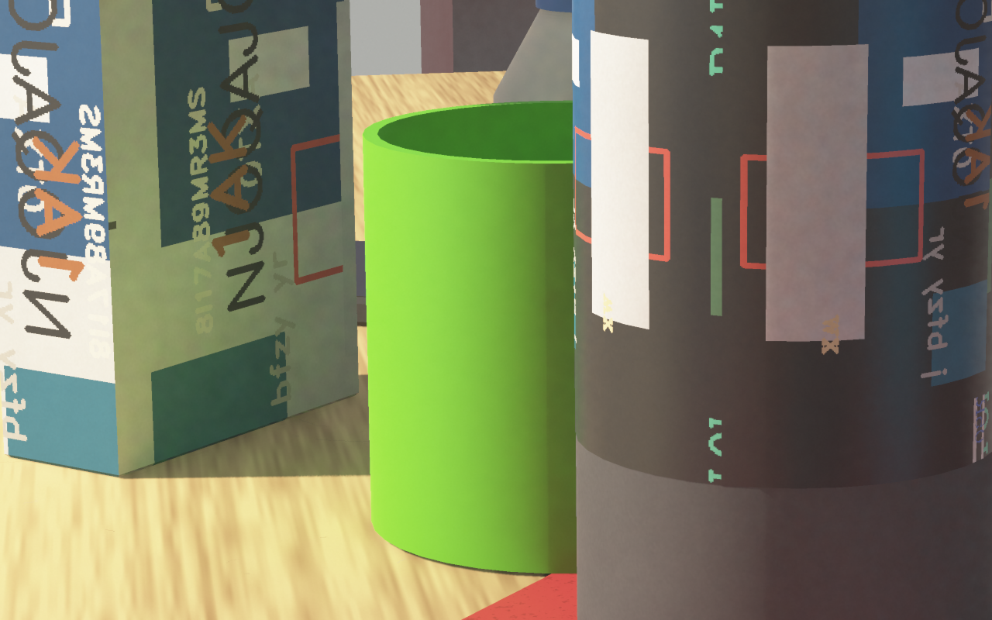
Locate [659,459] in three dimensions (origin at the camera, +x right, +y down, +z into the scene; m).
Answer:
(0.028, 0.026, 0.515)

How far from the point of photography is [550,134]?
655 mm

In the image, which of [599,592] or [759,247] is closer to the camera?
[759,247]

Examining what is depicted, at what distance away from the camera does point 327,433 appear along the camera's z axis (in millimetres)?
706

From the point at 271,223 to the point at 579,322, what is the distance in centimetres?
18.7

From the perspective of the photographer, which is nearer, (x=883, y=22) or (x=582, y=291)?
(x=883, y=22)

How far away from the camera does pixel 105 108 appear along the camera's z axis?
25.69 inches

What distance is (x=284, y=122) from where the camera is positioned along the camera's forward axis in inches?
27.75

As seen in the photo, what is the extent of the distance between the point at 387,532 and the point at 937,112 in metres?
0.17

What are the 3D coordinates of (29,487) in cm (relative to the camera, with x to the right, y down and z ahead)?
(-10.3, 3.9, 66.4)

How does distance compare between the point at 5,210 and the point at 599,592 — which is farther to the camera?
the point at 5,210

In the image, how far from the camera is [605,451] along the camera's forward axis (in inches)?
20.69

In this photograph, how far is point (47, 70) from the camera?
2.163ft

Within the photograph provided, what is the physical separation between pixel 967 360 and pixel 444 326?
0.12 metres

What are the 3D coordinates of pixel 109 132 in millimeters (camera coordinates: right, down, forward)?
(-84, -39, 655)

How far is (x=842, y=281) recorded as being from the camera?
499mm

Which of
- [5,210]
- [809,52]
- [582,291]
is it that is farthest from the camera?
[5,210]

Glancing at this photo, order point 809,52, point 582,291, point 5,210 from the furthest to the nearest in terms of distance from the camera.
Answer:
1. point 5,210
2. point 582,291
3. point 809,52

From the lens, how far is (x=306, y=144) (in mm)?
713

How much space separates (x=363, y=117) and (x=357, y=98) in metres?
0.05

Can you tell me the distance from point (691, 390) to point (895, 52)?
6.6 centimetres

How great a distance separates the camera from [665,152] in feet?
1.65

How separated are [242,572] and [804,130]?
0.17 meters
